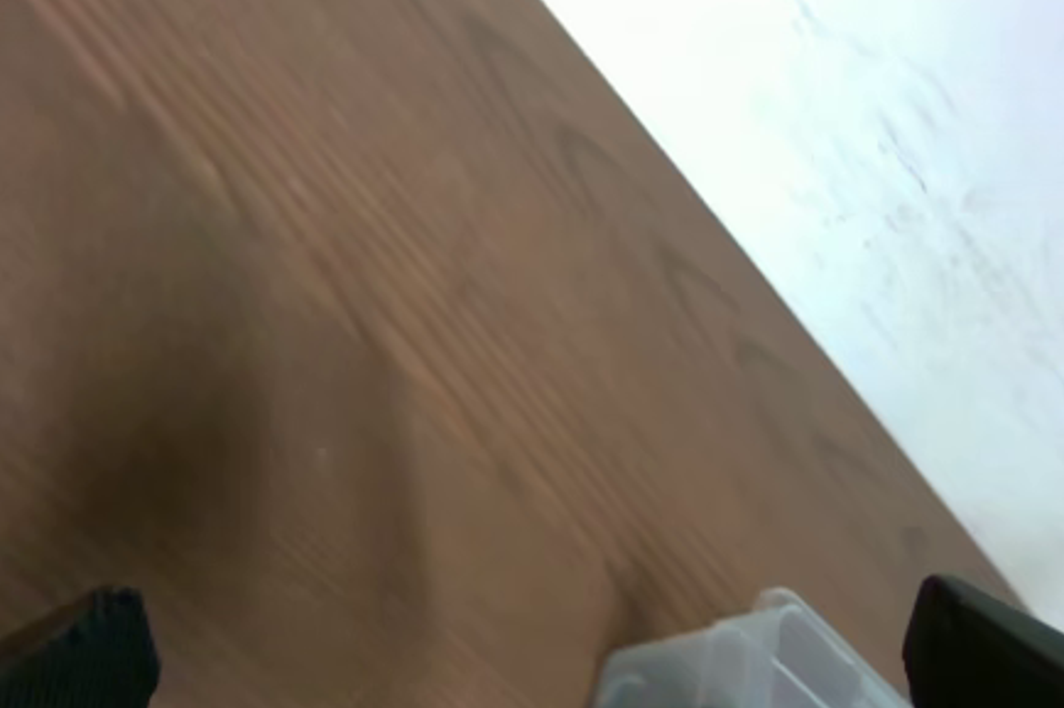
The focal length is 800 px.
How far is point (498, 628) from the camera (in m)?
0.346
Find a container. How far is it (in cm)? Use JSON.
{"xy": [714, 687], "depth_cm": 31.4}
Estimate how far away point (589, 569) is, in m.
0.397
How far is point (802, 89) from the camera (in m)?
0.552
